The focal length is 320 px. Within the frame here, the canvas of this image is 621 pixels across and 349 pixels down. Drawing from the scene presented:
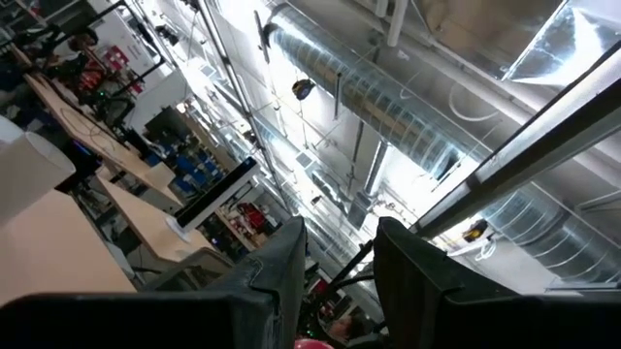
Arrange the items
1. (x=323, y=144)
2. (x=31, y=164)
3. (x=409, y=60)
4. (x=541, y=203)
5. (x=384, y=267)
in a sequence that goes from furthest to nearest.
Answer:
(x=323, y=144) → (x=409, y=60) → (x=541, y=203) → (x=31, y=164) → (x=384, y=267)

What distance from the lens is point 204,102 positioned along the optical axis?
5459 millimetres

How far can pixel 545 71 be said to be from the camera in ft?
4.447

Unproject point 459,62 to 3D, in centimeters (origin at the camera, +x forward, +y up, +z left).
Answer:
(220.6, 81.0, -103.7)

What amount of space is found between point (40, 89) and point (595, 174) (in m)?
4.013

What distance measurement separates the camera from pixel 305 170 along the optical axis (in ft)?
18.584

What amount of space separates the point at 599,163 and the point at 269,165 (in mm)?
4572

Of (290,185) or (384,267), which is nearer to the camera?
(384,267)

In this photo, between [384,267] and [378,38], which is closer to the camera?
[384,267]

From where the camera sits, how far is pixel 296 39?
3081 millimetres

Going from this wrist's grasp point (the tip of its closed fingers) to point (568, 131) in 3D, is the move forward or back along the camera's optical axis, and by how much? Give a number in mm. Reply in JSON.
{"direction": "forward", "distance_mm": 1022}

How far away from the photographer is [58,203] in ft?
4.269

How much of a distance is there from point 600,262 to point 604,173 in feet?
2.330

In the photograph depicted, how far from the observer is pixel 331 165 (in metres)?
5.572

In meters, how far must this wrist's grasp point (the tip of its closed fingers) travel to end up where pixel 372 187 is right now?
4.482

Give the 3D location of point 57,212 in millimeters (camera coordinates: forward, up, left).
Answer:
(1234, -142, 1010)

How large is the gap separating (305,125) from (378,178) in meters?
1.621

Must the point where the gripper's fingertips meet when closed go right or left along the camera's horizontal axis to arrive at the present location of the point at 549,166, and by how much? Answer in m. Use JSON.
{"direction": "right", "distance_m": 1.015}

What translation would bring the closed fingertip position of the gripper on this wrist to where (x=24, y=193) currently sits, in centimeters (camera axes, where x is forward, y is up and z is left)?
(73.7, -2.5, 79.3)

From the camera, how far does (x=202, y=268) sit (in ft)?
4.921

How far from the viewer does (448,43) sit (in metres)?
1.580

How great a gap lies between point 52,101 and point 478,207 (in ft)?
10.214

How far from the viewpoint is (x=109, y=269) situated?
121.4 cm

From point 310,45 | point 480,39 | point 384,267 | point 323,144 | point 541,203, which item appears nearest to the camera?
point 384,267

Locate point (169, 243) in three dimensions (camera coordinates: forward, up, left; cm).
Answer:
(223.0, -47.5, 101.9)

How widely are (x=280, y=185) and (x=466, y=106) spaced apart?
12.767ft

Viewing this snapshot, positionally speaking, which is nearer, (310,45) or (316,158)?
(310,45)
